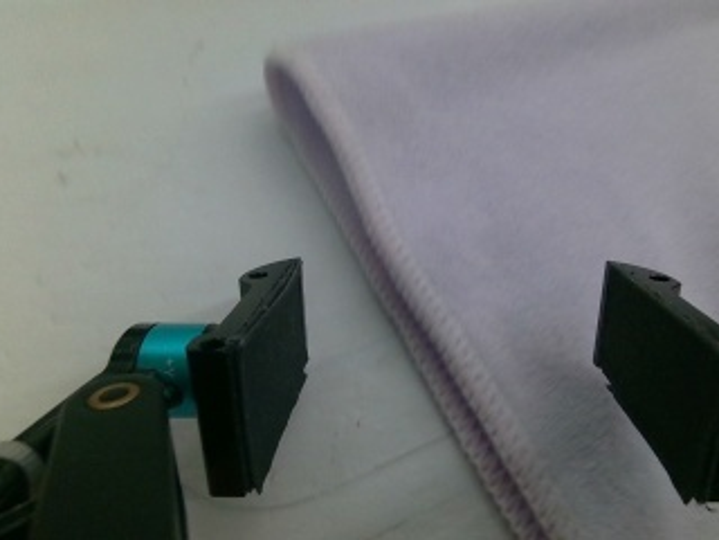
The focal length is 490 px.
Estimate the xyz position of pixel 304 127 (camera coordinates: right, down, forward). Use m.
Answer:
(-0.015, -0.039, 0.135)

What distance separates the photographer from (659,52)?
0.619ft

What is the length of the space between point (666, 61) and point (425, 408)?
0.178 metres

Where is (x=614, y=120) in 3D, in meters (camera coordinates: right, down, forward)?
(0.089, -0.052, 0.163)

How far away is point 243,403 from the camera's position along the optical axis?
0.067 m

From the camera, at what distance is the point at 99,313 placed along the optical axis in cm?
11.1

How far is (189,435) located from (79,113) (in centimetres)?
10.4

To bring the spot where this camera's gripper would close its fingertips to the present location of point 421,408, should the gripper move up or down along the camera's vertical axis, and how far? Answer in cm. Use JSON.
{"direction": "down", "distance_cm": 2.2}

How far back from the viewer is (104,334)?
0.356 ft

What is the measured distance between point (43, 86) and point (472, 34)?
0.426 feet

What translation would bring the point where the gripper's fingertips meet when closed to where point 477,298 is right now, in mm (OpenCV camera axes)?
(9, 0, 8)

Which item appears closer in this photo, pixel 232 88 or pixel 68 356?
pixel 68 356

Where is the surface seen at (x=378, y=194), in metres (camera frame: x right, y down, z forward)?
(0.005, -0.019, 0.126)

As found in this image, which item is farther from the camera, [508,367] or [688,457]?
[508,367]

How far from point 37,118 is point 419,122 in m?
0.105

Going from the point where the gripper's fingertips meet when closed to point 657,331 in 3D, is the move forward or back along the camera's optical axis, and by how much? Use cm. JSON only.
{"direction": "back", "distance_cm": 3.7}

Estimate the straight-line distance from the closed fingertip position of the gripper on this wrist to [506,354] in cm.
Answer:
1.9

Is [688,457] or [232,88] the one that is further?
[232,88]

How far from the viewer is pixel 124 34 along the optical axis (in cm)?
16.1

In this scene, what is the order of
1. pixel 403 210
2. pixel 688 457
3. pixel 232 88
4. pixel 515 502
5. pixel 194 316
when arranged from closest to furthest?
pixel 688 457 → pixel 515 502 → pixel 194 316 → pixel 403 210 → pixel 232 88

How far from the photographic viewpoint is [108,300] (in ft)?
0.369

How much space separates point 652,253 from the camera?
0.132 metres

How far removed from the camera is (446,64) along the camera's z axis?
154 mm

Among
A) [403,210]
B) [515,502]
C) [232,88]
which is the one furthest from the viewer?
[232,88]

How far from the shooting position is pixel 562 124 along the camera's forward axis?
15.9cm

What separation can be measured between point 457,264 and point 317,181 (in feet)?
0.144

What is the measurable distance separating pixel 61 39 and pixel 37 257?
0.266 feet
